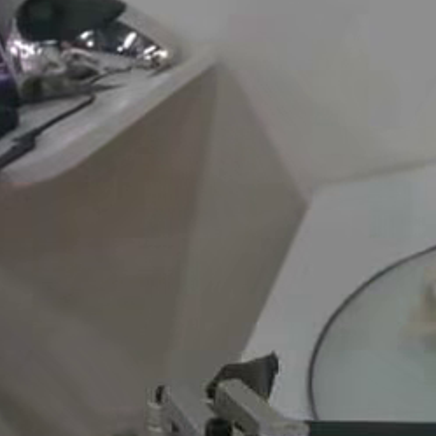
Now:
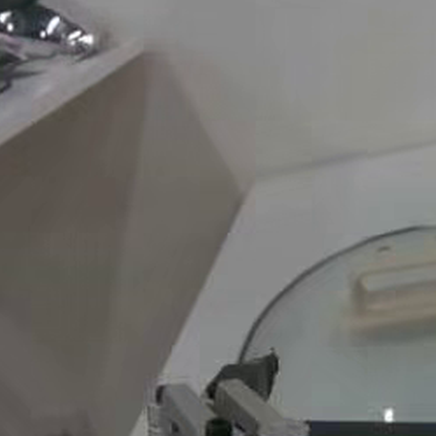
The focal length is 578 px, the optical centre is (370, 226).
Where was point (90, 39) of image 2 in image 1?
[164, 53]
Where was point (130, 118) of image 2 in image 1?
[198, 128]
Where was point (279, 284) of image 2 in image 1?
[345, 290]
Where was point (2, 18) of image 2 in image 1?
[84, 35]
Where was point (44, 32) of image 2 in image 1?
[121, 47]
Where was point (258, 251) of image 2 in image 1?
[323, 257]
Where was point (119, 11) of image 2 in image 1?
[191, 26]
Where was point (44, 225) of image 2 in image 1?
[116, 230]
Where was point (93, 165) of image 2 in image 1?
[163, 173]
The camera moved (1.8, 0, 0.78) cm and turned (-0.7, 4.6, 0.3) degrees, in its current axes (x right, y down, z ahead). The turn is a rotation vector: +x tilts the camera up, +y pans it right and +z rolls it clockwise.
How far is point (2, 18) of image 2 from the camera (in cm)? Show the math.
Same point in image 1: (84, 35)
Lens distortion: too large to triangulate
Estimated depth ≈ 59.4 cm
